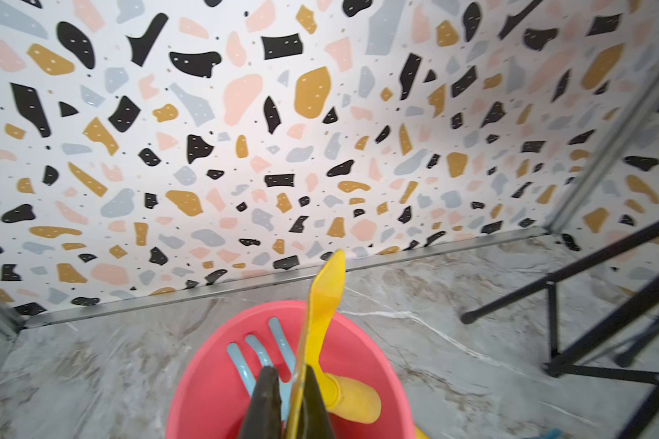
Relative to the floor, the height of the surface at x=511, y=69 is 33.3 centimetres.
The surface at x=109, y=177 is 24.7 centimetres above the floor.
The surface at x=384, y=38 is 38.3 centimetres above the floor.
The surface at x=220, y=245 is 8.8 centimetres above the floor.
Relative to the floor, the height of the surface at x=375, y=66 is 35.2 centimetres.
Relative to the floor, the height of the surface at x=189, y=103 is 32.9 centimetres.
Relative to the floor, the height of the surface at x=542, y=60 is 34.2 centimetres.
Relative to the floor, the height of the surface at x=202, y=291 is 0.0 centimetres.
